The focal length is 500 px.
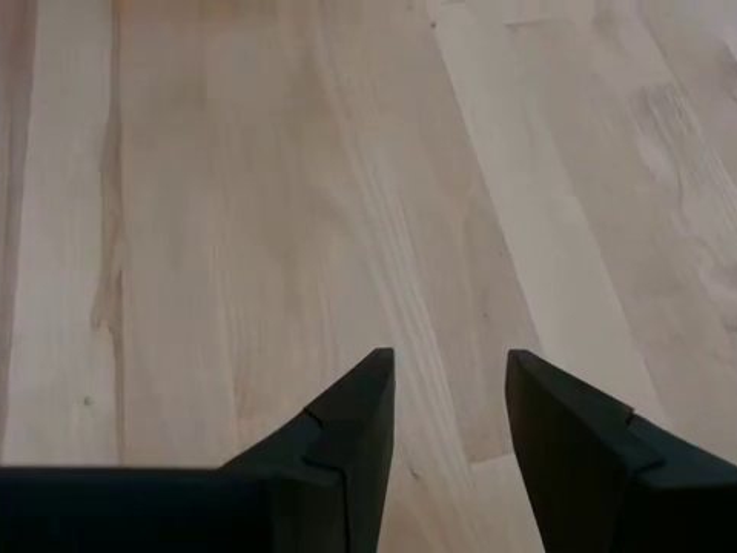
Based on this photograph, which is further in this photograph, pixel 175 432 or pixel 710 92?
pixel 710 92

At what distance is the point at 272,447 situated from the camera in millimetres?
64

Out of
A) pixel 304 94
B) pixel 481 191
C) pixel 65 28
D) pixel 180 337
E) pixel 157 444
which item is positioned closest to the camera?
pixel 157 444

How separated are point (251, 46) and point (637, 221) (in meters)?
0.249

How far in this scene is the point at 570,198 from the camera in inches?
10.44

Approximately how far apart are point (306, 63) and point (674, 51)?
0.784ft

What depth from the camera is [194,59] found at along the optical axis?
0.307 meters

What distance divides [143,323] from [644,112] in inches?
11.90

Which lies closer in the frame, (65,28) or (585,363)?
(585,363)

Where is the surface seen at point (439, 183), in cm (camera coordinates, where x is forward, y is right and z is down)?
(27.0, 4.0, -5.1)

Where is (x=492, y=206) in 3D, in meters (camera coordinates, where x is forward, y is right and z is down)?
(0.264, 0.067, -0.038)

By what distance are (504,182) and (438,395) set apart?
124mm

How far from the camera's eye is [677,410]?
0.216 meters

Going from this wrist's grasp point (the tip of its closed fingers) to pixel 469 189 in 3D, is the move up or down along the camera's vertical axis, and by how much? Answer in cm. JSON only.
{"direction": "up", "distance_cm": 6.6}

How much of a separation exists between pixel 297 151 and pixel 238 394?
134 millimetres

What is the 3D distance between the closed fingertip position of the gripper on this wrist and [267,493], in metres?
0.077

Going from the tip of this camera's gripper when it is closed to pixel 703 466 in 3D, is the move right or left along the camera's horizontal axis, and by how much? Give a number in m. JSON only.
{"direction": "right", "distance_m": 0.021}

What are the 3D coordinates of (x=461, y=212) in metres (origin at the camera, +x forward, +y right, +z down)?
(0.263, 0.050, -0.034)

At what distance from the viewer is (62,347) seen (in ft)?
0.774

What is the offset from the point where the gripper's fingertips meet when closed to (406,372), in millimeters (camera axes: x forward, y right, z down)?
(120, -1, 25)

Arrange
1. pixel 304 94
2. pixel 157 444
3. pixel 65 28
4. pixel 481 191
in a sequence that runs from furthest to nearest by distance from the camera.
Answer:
pixel 65 28
pixel 304 94
pixel 481 191
pixel 157 444

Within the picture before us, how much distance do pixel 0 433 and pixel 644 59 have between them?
0.402 m

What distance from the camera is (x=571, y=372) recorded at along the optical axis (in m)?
0.226

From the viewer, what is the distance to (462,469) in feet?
0.686

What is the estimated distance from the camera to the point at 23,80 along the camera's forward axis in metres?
0.301

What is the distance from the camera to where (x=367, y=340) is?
9.24 inches

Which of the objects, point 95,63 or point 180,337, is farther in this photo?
point 95,63
